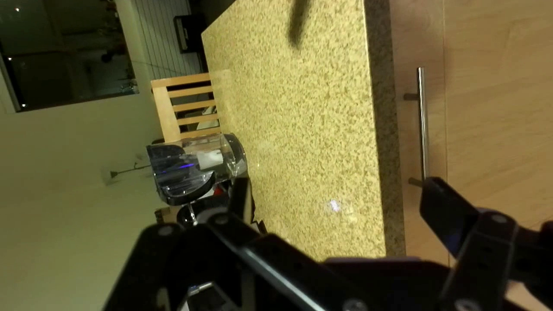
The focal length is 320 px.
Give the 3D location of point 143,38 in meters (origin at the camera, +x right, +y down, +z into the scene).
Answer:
(-1.642, -1.440, 3.854)

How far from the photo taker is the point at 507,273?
0.275 ft

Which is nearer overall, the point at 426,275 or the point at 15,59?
the point at 426,275

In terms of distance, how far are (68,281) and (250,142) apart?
93.50 inches

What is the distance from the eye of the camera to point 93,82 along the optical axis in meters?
3.955

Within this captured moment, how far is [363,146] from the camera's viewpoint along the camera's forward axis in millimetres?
417

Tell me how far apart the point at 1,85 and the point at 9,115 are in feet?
1.097

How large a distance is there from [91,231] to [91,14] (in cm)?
262.0

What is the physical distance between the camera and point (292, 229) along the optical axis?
2.394 ft

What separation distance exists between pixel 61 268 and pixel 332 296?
3.221 metres

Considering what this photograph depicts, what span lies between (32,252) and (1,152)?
4.968ft

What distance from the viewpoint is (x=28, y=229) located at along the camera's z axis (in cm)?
324.2

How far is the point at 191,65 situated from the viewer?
4134mm

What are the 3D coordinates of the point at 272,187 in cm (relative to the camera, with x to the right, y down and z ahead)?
(-1.4, 7.7, 77.9)

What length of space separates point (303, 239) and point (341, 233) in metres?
0.171

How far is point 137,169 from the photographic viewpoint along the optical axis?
4184mm

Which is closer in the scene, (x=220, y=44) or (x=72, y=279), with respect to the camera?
(x=220, y=44)

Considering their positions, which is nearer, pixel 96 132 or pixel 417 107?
pixel 417 107

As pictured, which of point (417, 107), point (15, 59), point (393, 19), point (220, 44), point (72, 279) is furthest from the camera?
point (15, 59)

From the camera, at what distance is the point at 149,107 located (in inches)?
163.85

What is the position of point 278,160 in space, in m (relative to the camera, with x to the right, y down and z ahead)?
(-0.001, 0.009, 0.707)

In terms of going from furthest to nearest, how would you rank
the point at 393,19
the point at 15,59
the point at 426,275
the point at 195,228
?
1. the point at 15,59
2. the point at 393,19
3. the point at 195,228
4. the point at 426,275

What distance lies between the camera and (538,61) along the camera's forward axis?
56.3 cm
